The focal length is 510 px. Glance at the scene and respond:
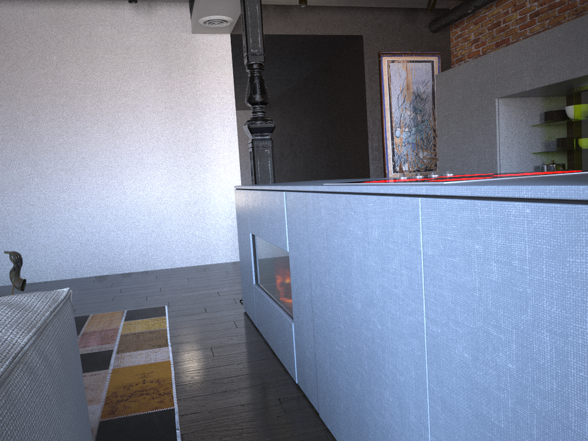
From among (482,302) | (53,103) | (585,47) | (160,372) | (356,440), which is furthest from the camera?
(53,103)

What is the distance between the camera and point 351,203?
1343 mm

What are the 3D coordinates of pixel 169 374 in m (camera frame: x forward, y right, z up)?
(2.34, -0.57, -0.69)

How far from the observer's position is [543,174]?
1128 millimetres

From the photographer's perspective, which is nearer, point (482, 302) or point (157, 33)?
point (482, 302)

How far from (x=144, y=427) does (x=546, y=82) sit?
3.49 metres

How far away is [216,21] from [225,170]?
1482 millimetres

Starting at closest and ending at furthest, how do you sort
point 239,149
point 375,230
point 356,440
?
point 375,230 → point 356,440 → point 239,149

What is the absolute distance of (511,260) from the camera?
0.74 metres

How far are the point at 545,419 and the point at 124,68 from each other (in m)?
5.20

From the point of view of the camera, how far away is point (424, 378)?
1.04 m

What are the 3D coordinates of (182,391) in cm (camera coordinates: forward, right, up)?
(216, -47, -71)

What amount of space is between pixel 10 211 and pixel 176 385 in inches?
142

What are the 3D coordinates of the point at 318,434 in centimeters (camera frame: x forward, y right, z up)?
(172, 8, -72)

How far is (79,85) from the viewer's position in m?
5.02

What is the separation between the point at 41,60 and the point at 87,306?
8.53ft

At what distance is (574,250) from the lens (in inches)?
24.8

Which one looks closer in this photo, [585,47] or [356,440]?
[356,440]

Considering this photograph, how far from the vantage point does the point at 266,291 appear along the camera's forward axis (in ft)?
8.86

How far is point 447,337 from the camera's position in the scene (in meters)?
0.94

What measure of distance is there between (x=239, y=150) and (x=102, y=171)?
6342mm

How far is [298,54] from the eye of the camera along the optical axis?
21.3ft

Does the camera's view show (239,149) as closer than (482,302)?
No
